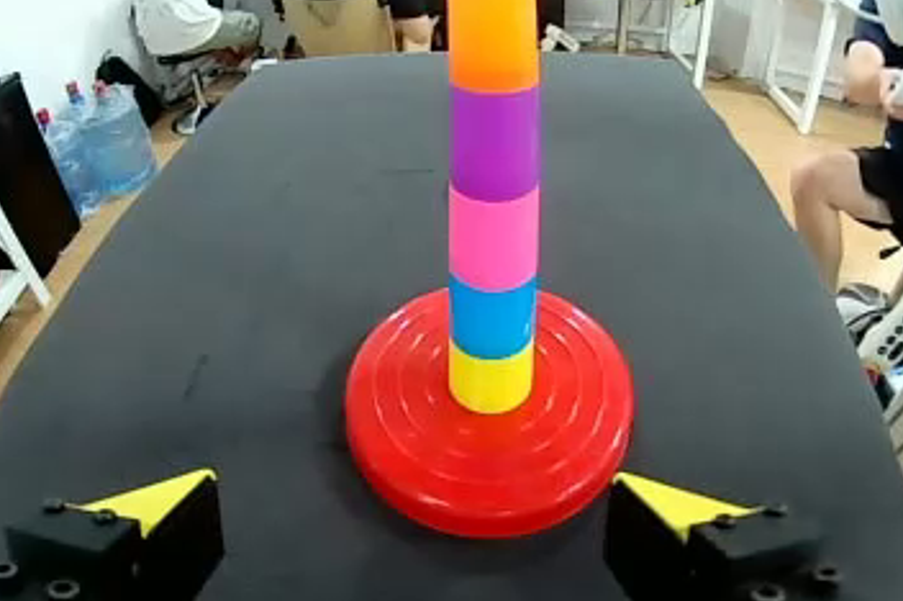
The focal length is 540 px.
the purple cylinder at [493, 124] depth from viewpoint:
19.0 centimeters
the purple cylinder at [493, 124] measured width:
3.2 centimeters
